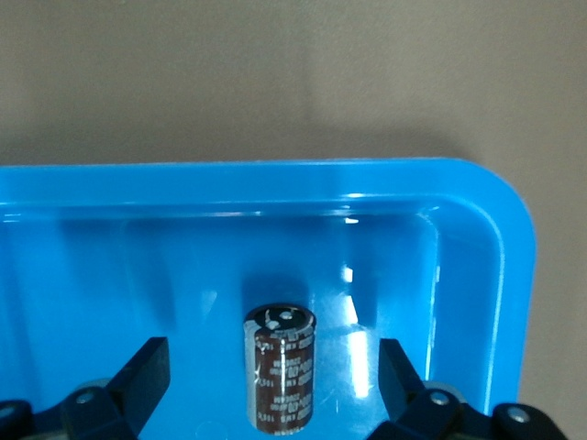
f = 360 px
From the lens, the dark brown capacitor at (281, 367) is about 13.7 cm away.
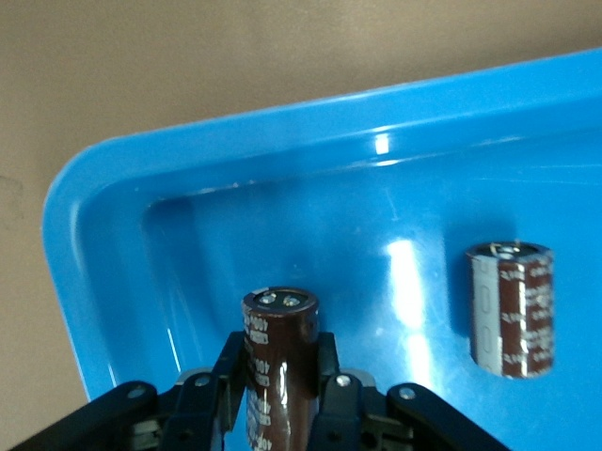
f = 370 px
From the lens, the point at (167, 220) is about 15.6 cm away.
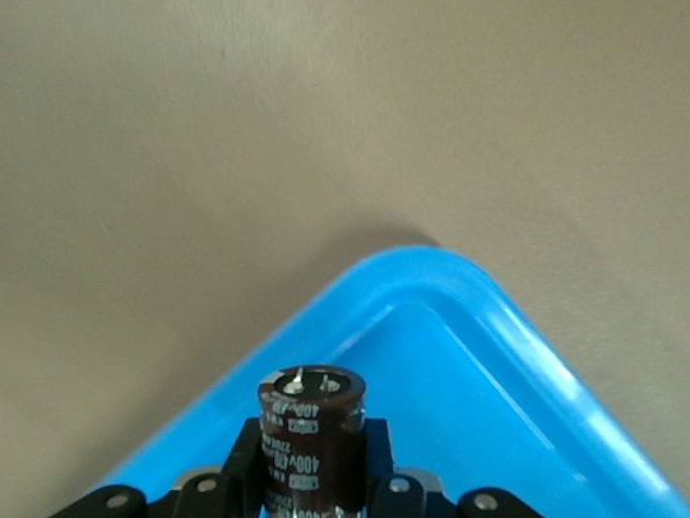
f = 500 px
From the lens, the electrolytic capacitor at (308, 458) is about 12.1 cm away.
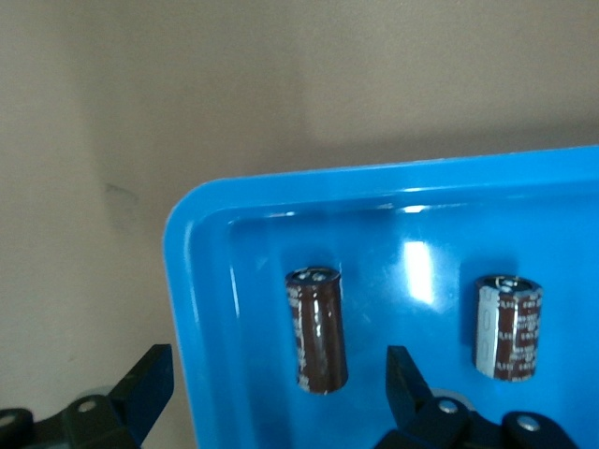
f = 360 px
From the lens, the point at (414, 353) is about 20.9 cm away.
